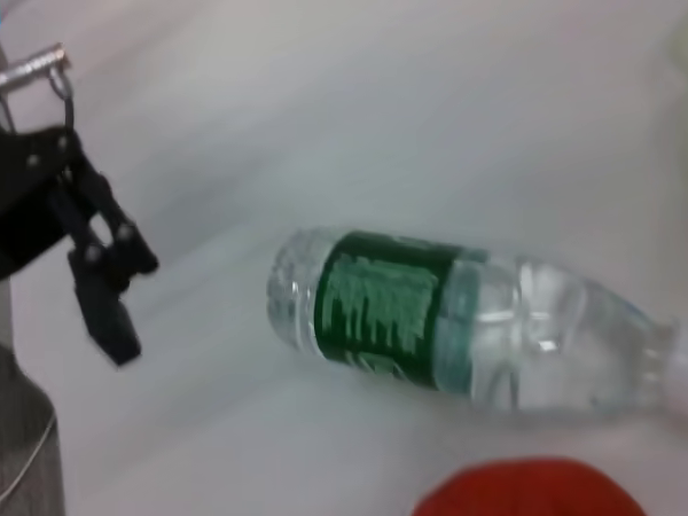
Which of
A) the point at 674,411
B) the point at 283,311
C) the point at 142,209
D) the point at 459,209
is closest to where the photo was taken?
the point at 674,411

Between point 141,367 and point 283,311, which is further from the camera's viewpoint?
point 141,367

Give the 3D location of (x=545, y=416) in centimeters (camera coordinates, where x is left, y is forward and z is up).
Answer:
(-8.1, 27.9, -6.4)

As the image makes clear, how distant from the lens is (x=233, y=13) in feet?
1.683

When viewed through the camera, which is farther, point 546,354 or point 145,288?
point 145,288

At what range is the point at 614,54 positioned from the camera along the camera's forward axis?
36.6 centimetres

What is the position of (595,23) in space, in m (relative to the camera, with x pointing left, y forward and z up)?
(-0.137, 0.382, 0.128)

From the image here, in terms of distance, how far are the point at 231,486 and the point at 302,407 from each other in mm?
46

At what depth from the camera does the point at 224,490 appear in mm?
313

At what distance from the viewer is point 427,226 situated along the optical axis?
0.350m

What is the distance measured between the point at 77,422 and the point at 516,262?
24.1 cm

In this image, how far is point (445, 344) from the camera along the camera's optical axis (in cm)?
25.5

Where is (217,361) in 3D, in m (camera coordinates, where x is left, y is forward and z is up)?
(0.064, 0.351, -0.053)

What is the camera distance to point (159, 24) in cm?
54.0

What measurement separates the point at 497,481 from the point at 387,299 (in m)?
0.076

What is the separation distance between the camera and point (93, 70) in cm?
54.0

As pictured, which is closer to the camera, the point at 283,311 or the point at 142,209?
the point at 283,311

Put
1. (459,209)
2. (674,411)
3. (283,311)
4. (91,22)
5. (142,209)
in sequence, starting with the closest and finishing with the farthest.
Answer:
(674,411), (283,311), (459,209), (142,209), (91,22)

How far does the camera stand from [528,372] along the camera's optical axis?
24.7 centimetres

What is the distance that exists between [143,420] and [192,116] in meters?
0.212

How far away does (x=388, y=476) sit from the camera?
0.949 ft

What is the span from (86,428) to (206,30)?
0.299 metres

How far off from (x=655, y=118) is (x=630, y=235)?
68 millimetres
